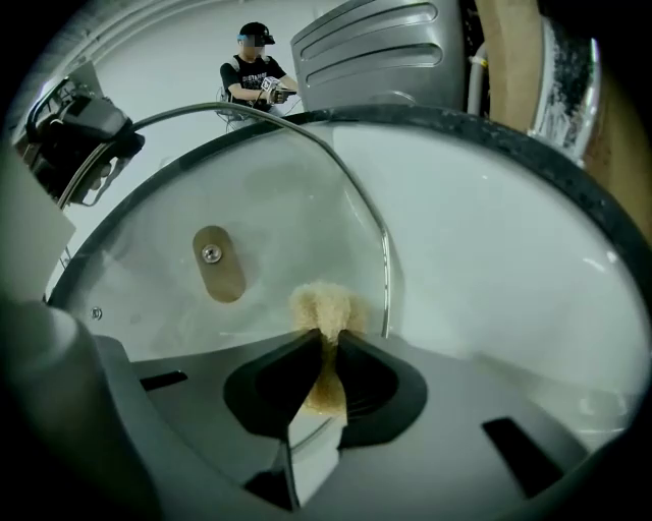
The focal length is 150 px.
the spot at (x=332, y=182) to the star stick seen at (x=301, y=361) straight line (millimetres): not in frame
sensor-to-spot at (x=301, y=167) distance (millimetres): 164
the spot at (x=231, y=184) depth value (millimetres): 141
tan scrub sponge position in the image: (x=323, y=308)
